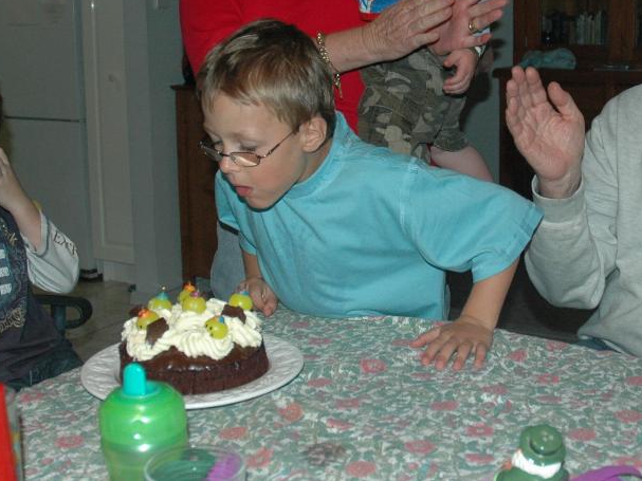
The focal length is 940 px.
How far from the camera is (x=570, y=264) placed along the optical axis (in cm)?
156

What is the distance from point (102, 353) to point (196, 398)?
270 mm

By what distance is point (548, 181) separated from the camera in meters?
1.45

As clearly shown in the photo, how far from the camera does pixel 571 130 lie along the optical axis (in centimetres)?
138

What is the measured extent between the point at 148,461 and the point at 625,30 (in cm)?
427

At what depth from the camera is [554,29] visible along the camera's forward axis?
4.87 meters

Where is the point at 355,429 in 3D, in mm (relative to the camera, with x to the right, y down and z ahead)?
(43, 223, 1137)

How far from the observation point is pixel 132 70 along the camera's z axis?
445 cm

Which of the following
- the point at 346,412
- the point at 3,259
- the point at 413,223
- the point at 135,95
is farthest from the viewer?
the point at 135,95

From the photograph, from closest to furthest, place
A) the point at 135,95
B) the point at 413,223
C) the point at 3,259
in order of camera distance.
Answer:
the point at 413,223 → the point at 3,259 → the point at 135,95

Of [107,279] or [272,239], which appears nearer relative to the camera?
[272,239]

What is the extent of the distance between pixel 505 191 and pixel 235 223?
576 mm

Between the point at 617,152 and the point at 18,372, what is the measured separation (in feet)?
4.09

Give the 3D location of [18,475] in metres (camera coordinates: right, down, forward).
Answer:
(-0.28, 0.21, 0.92)

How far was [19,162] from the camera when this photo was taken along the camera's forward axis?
5255 mm

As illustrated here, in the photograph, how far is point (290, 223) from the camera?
1.67 meters

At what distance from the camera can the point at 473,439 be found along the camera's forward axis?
110 cm

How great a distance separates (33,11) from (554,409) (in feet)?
14.2

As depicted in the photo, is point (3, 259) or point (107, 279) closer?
point (3, 259)

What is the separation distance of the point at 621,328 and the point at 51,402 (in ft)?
3.09

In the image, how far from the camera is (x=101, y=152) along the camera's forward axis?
16.0 ft

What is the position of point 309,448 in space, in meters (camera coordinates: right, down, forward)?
(-0.01, 0.23, 1.09)
